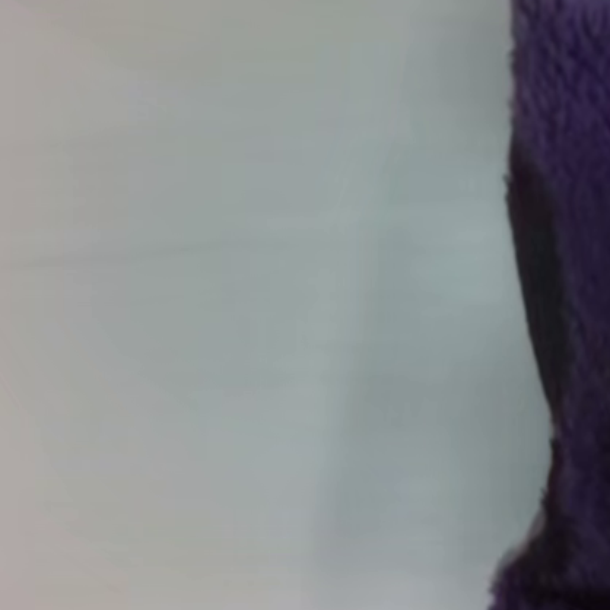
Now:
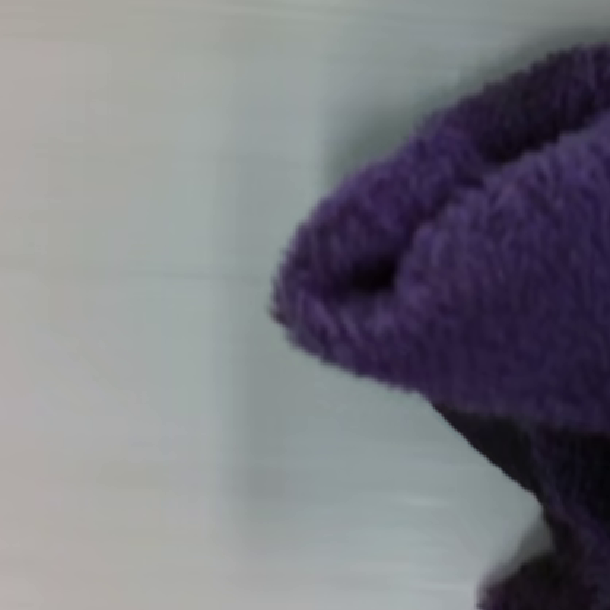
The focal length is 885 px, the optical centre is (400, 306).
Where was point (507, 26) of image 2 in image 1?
out of view
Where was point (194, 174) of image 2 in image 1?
out of view
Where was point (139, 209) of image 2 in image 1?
out of view
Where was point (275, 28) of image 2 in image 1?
out of view
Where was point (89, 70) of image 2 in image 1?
out of view
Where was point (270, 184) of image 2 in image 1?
out of view
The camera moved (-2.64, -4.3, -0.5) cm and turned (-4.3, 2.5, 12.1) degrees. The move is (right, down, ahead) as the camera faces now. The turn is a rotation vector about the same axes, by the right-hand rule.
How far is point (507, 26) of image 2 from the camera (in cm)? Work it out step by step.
Match in image 1: out of view, so can't triangulate
Depth ~ 11.4 cm
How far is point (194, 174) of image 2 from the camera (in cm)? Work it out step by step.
Match in image 1: out of view, so can't triangulate
Depth ~ 12.2 cm
